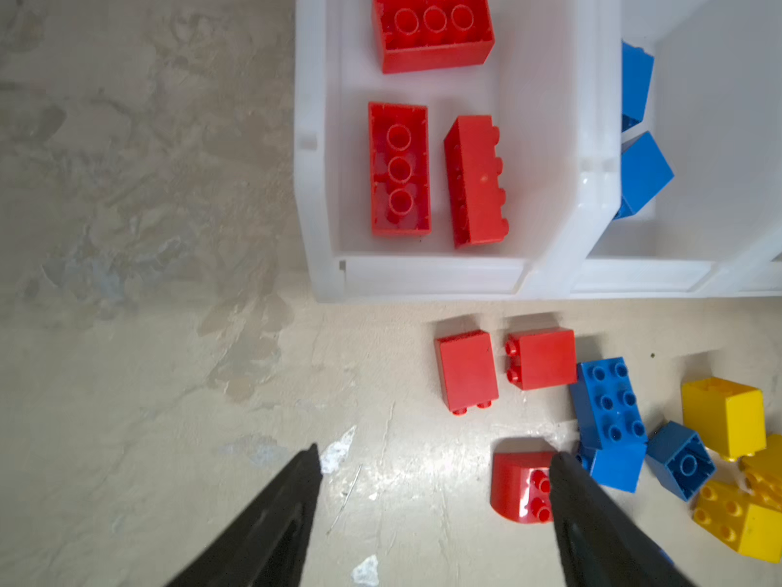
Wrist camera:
the white plastic bin near column 545, row 84 left-right relation to gripper	Right
distance, fingertips to the red studded plastic brick near column 395, row 121	16.0 centimetres
forward fingertip travel left to the blue brick near column 682, row 465	8.9 centimetres
